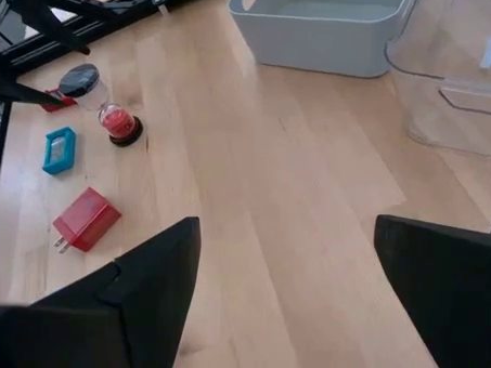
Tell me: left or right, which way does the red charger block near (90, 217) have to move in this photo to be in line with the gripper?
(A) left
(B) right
B
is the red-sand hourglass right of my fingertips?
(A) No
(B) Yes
A
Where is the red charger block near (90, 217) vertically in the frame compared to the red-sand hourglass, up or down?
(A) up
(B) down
B
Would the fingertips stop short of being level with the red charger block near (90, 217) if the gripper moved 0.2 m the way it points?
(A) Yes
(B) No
A
